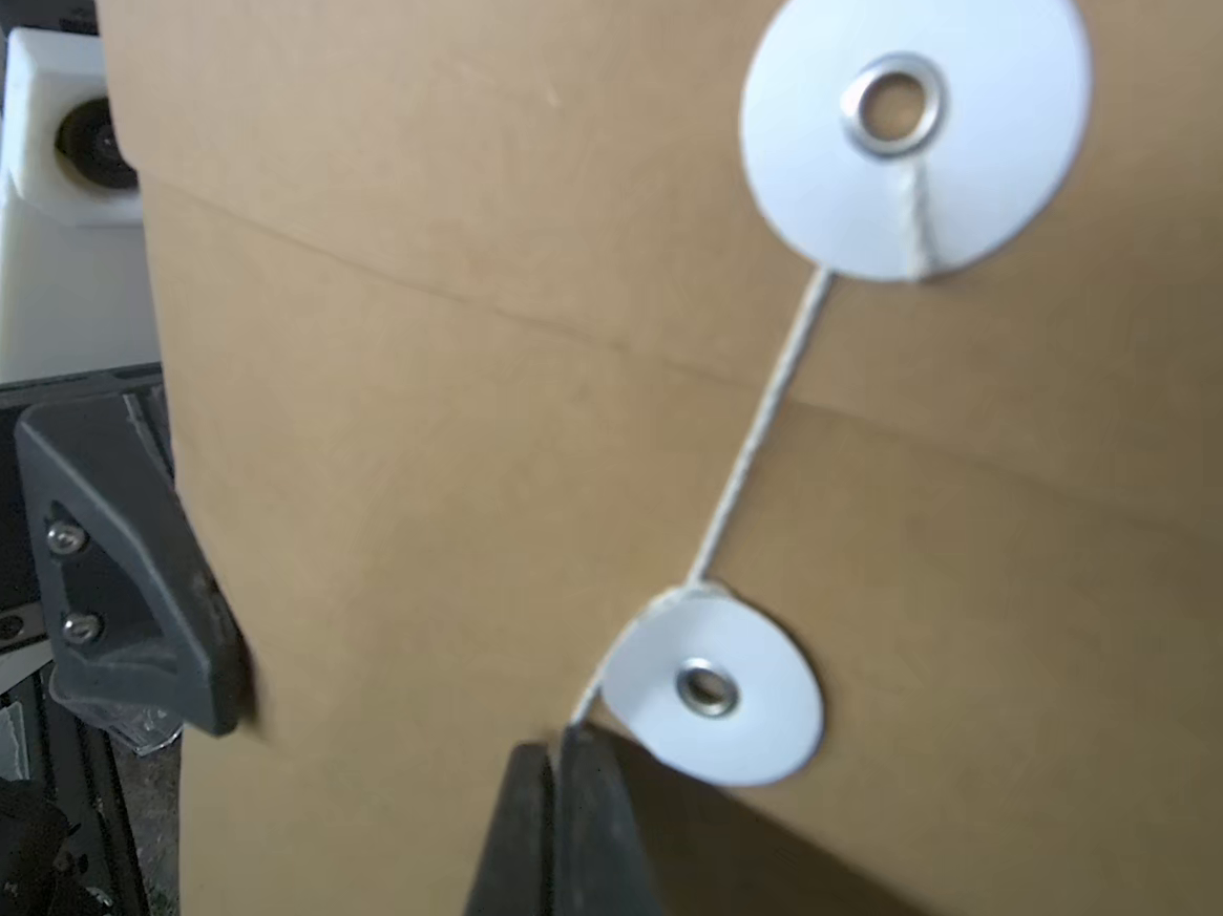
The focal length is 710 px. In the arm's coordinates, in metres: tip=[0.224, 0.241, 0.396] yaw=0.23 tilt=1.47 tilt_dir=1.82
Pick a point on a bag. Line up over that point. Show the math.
Bag: pixel (428, 293)
Going straight down, the gripper lands at: (564, 774)
Error right in the picture: about -0.001 m
Error up in the picture: about 0.018 m
Picture right, in the arm's axes = (cos(yaw), sin(yaw)) = (cos(0.23), sin(0.23)) = (0.974, 0.228)
Picture up, in the arm's axes = (-sin(yaw), cos(yaw)) = (-0.228, 0.974)
Move = error right * picture right + error up * picture up = -0.001 * (0.974, 0.228) + 0.018 * (-0.228, 0.974) = (-0.005, 0.017) m
New position = tip + move = (0.224, 0.241) + (-0.005, 0.017) = (0.219, 0.258) m
Distance to move = sqrt((-0.005)^2 + 0.017^2) = 0.018 m
Lined up to begin with (within 0.02 m)? 0.018 < 0.02, so yes
